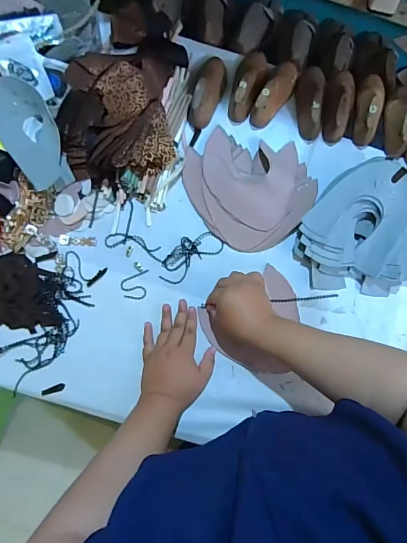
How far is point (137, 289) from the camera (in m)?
0.602
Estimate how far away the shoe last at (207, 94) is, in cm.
63.1
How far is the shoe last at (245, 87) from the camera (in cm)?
63.9
